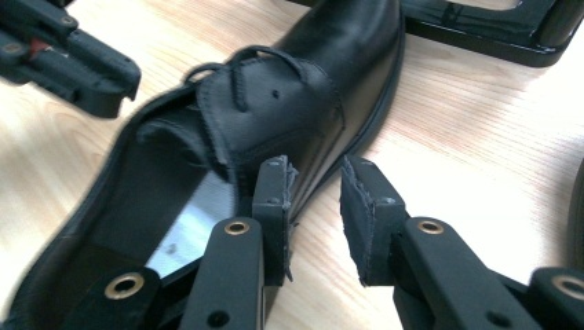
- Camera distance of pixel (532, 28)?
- About 19.6 centimeters
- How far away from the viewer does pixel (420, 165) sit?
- About 18.7 centimeters
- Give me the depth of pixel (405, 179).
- About 18.6 centimeters
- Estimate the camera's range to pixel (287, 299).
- About 17.3 centimeters
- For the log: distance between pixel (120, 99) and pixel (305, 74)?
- About 10.4 centimeters
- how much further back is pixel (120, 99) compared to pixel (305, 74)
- About 2.5 centimeters
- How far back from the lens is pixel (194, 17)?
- About 32.1 centimeters
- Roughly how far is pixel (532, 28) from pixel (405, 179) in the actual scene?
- About 13.3 centimeters
